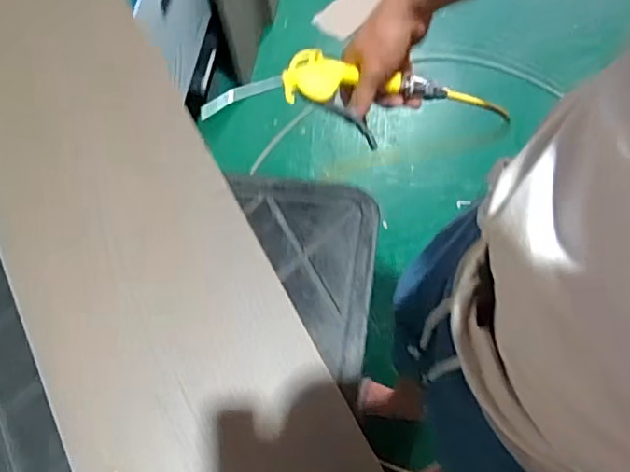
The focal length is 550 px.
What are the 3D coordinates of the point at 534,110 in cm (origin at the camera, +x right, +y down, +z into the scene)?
(75.6, -42.5, 197.8)

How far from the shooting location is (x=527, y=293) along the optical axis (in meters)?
0.359

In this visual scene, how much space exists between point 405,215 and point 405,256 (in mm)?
128

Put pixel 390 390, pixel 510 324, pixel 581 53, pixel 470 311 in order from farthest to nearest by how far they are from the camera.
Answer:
pixel 581 53 → pixel 390 390 → pixel 470 311 → pixel 510 324

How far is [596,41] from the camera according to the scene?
1.888 meters

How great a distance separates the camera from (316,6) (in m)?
2.361

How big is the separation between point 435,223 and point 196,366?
48.76 inches

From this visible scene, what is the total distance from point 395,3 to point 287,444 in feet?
1.422

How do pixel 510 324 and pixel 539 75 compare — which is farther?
pixel 539 75

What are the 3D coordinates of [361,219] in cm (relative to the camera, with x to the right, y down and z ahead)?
(5.3, -1.6, 64.3)

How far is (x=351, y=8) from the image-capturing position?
1.957m

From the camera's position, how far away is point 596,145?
1.072 feet

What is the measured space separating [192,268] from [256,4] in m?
1.629

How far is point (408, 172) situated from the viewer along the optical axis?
5.901 feet

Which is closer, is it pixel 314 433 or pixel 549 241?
pixel 549 241

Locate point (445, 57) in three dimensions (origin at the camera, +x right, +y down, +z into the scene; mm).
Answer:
(420, -568, 1854)

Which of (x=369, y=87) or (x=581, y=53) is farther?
(x=581, y=53)

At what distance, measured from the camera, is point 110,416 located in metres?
0.513

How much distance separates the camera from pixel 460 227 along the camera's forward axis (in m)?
0.711

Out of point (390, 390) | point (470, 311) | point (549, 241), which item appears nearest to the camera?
point (549, 241)

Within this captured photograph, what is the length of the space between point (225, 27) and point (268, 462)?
1.642 meters

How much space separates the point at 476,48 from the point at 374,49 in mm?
1405

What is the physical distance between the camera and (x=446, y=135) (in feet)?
6.173
